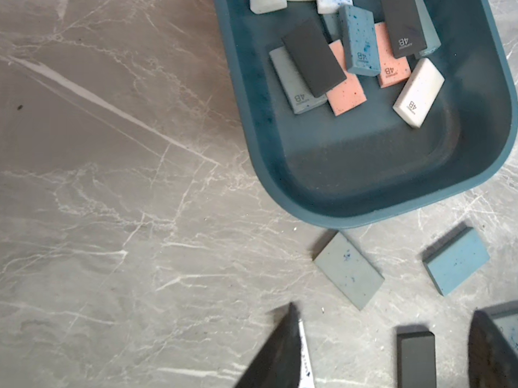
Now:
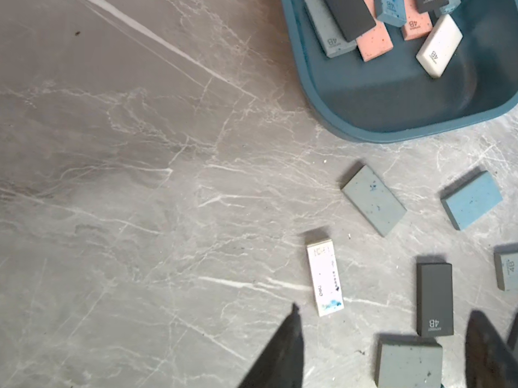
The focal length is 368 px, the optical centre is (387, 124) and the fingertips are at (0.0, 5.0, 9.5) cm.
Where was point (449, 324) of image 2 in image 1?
out of view
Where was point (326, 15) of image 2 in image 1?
[292, 69]
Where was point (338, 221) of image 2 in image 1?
[310, 295]
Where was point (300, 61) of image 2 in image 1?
[251, 133]
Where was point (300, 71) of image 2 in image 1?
[250, 145]
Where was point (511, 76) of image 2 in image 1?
[495, 128]
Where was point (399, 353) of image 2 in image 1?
out of view
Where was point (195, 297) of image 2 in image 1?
out of view
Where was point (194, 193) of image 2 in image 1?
[151, 276]
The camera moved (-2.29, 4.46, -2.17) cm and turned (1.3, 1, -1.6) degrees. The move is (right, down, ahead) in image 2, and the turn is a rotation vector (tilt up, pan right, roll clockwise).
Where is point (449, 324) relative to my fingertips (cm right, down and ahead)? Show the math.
In image 1: out of view, so can't triangulate
Depth: about 25.8 cm
Right of the camera: about 4.3 cm
Down from the camera: about 13.2 cm
Offset = (right, down, depth) - fingertips = (4.3, 13.2, 25.8) - (0.0, 5.0, 9.5) = (4.3, 8.2, 16.3) cm
Would the fingertips close on that exact spot? no
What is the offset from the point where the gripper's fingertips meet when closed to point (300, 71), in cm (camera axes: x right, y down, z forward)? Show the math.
In image 1: (250, 145)
Lens distortion: small
Without the rotation = (250, 145) rotated by (-1.3, -1, 1.6) degrees = (242, 150)
Parallax in y = 150 - 71 = 79 px
Pixels from centre = 150 - 124 = 26 px
Depth = (focal length * move down - pixels from centre * move ahead) / parallax = (368 * 4.46 - 26 * (-2.17)) / 79 = (1641.28 - (-56.42)) / 79 = 1697.7 / 79 = 21.5 cm
Right of the camera: about -5.1 cm
Down from the camera: about -2.9 cm
Offset = (right, down, depth) - fingertips = (-5.1, -2.9, 21.5) - (0.0, 5.0, 9.5) = (-5.1, -7.9, 12.0) cm
Would the fingertips close on that exact spot? no
